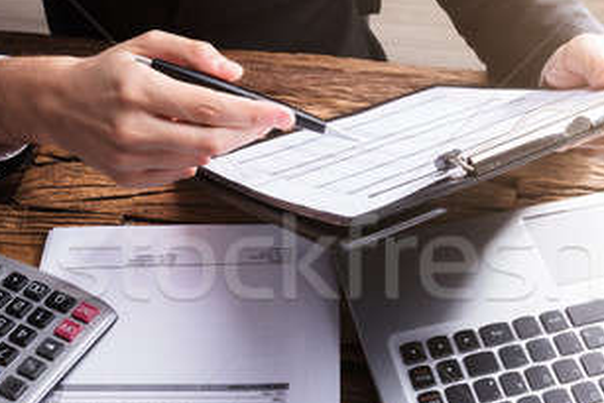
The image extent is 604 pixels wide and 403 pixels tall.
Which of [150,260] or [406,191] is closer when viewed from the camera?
[406,191]

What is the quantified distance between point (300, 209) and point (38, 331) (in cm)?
23

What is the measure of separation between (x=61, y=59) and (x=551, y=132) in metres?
0.43

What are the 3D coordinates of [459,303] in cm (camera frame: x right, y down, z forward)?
(12, 8, 54)

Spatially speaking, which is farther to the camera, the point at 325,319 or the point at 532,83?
the point at 532,83

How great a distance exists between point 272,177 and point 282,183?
0.6 inches

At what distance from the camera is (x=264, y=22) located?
0.94m

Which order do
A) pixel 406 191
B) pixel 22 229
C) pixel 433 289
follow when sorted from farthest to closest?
pixel 22 229 > pixel 433 289 > pixel 406 191

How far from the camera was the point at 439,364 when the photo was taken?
1.64ft

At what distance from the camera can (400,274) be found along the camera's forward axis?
561 millimetres

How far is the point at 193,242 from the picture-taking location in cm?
63

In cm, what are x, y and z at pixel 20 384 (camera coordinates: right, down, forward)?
(-20, 13, 52)

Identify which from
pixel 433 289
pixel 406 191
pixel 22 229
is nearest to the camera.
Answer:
pixel 406 191

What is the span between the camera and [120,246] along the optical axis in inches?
24.8

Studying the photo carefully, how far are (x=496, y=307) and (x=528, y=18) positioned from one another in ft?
1.24

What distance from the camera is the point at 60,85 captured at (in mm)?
634

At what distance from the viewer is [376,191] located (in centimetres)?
47

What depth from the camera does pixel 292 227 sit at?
0.51 meters

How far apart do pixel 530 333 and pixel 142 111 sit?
1.12 ft

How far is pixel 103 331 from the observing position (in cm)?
56

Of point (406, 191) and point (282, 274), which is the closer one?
point (406, 191)

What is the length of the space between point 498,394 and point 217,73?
0.33 meters

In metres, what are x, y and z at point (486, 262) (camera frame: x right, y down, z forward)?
(0.14, 0.05, 0.57)
